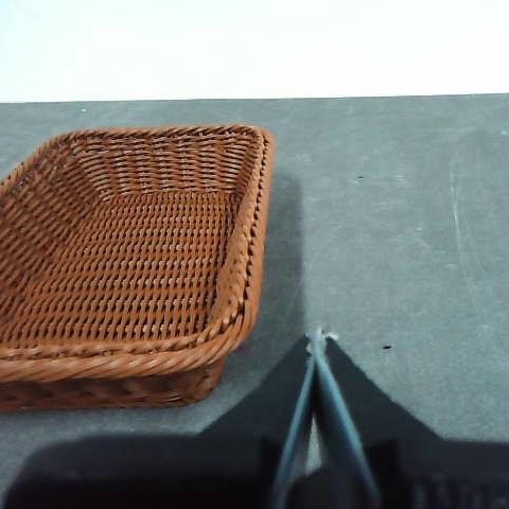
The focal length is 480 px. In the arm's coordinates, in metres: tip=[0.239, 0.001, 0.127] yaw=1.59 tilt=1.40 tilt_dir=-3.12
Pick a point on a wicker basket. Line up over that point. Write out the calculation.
Wicker basket: at (120, 238)
Spot straight below the gripper: below the picture
Error right in the picture: about -0.155 m
Error up in the picture: about 0.236 m
Picture right, in the arm's axes = (cos(yaw), sin(yaw)) = (cos(1.59), sin(1.59)) = (-0.019, 1.000)
Picture up, in the arm's axes = (-sin(yaw), cos(yaw)) = (-1.000, -0.019)
Move = error right * picture right + error up * picture up = -0.155 * (-0.019, 1.000) + 0.236 * (-1.000, -0.019) = (-0.233, -0.159) m
New position = tip + move = (0.239, 0.001) + (-0.233, -0.159) = (0.006, -0.158) m
Length of the move = sqrt((-0.233)^2 + (-0.159)^2) = 0.282 m
Lined up to begin with (within 0.02 m)? 0.282 >= 0.02, so no
